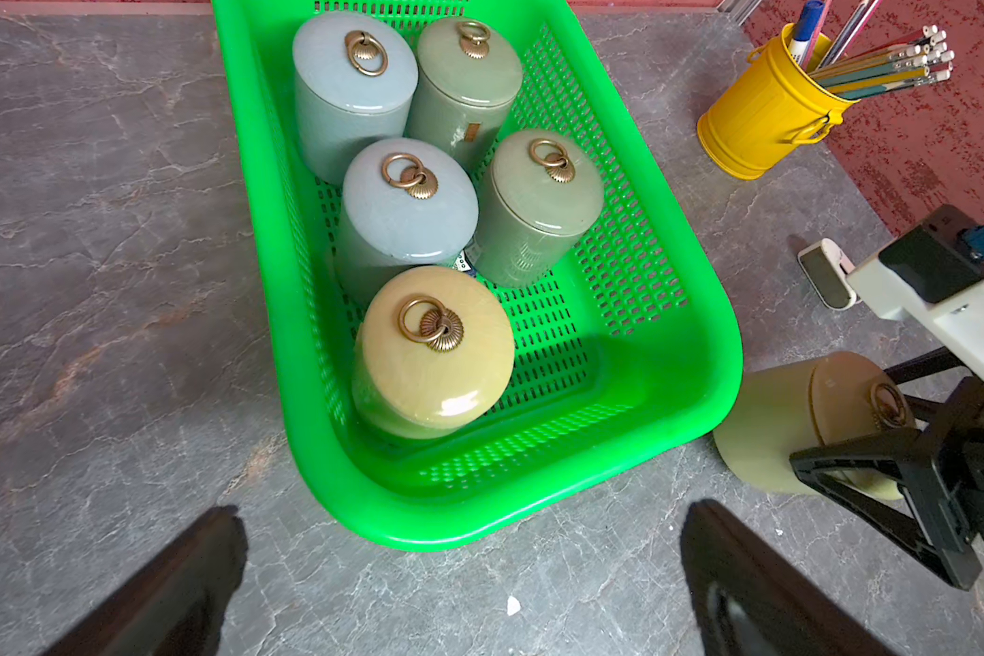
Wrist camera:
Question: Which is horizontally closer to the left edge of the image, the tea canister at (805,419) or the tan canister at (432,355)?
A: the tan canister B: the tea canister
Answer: A

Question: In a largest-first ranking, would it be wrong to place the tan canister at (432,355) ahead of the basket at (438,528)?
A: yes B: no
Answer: A

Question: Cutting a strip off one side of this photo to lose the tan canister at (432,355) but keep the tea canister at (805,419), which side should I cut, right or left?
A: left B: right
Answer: A

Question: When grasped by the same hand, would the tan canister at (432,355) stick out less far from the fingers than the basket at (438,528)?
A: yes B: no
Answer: A

